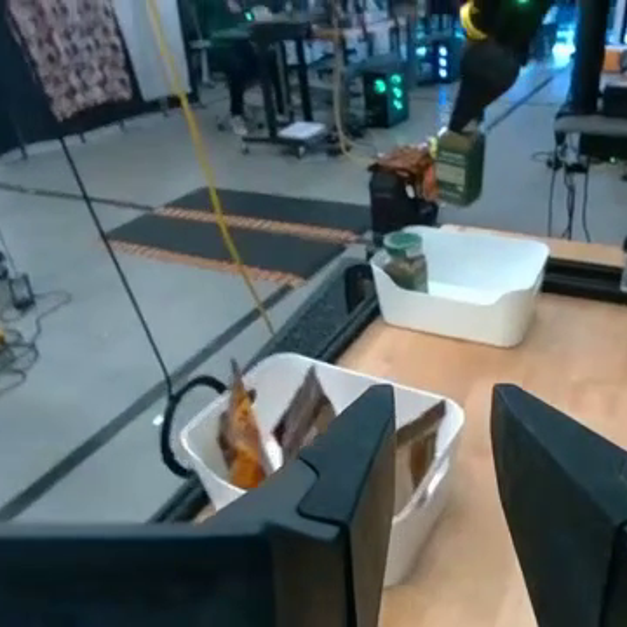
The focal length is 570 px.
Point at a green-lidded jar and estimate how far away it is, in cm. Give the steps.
Pixel: (408, 270)
Edges: (405, 232), (405, 288)
Span in the image = 288 - 232 = 56 px
Physical span ≈ 6.6 cm
Depth = focal length × physical span / span in the image = 570 × 6.6 / 56 = 67.2 cm
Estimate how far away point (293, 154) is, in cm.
464.6
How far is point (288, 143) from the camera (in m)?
4.750
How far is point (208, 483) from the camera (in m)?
0.441
